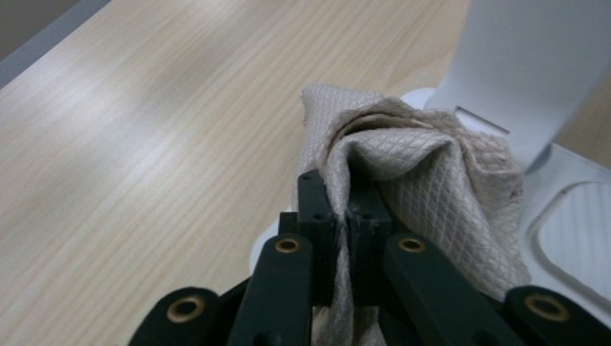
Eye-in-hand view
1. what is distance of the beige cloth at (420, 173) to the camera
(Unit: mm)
92
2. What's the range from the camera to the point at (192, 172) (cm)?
18.6
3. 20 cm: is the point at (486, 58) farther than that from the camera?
No.
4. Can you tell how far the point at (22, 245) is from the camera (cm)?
19.3
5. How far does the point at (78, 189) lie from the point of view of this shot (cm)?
20.6
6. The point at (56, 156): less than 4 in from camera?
No.
